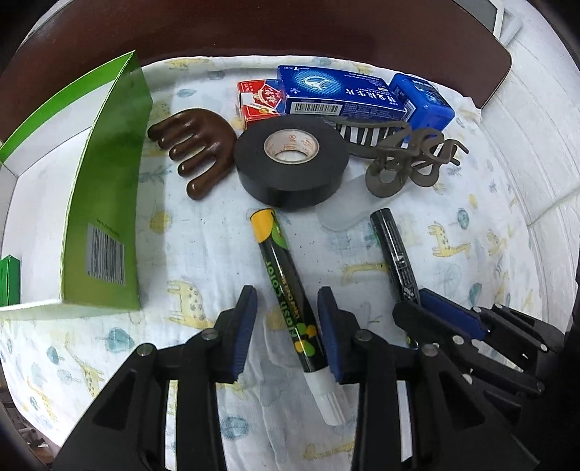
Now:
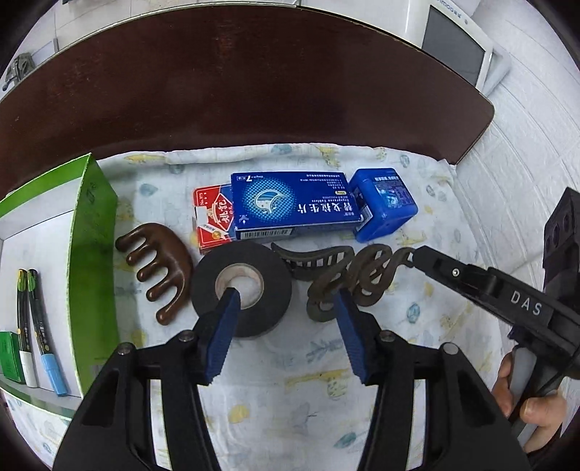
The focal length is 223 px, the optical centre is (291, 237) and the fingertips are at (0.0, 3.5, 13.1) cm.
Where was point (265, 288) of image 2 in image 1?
[321, 147]
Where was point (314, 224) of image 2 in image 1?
[363, 104]
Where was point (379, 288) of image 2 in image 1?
[440, 161]
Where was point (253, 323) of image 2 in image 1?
[307, 183]
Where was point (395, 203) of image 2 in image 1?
[434, 100]
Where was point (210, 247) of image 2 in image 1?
[256, 119]
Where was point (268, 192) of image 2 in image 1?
[315, 77]
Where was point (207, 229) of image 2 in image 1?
[253, 106]
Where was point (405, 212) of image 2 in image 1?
[444, 111]
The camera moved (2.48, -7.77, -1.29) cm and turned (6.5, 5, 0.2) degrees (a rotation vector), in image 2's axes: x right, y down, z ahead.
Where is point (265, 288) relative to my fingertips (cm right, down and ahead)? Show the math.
In image 1: (321, 147)
Lens distortion: small
Corrected for the turn = (321, 147) rotated by (-6.5, -5, -0.2) degrees = (300, 176)
Parallax in y = 176 - 288 = -112 px
Pixels from centre = 176 - 237 = -61 px
Depth = (focal length * move down - pixels from centre * move ahead) / parallax = (223 * (-7.77) - (-61) * (-1.29)) / (-112) = (-1732.71 - 78.69) / (-112) = -1811.4 / (-112) = 16.2 cm
Right of the camera = (x - centre x) * depth / focal length = (265 - 291) * 16.2 / 223 = -1.9 cm
Down from the camera = (y - centre y) * depth / focal length = (288 - 237) * 16.2 / 223 = 3.7 cm
Offset = (right, down, depth) - fingertips = (-1.9, 3.7, 16.2) - (0.0, 3.5, 13.1) = (-1.9, 0.2, 3.1) cm
Would closing now pinch that exact spot? no
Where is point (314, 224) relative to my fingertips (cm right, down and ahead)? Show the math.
In image 1: (363, 104)
Lens distortion: too large to triangulate
Depth by eye ~ 17.4 cm
Right of the camera = (x - centre x) * depth / focal length = (314 - 291) * 17.4 / 223 = 1.8 cm
Down from the camera = (y - centre y) * depth / focal length = (224 - 237) * 17.4 / 223 = -1.0 cm
Offset = (right, down, depth) - fingertips = (1.8, -1.0, 17.4) - (0.0, 3.5, 13.1) = (1.8, -4.5, 4.3) cm
Would closing now pinch that exact spot? no
